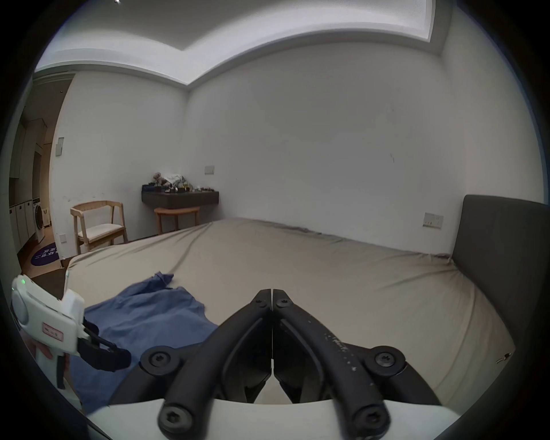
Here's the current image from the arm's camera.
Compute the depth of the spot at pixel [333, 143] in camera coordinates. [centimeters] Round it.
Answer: 108 cm.
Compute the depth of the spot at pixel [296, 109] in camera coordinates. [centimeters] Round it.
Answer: 116 cm.
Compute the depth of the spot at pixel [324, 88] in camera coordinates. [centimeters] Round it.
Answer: 101 cm.
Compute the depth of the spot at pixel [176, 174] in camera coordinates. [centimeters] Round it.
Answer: 192 cm.
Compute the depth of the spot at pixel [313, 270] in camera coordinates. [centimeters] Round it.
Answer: 69 cm.
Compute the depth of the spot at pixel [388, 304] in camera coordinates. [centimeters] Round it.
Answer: 43 cm.
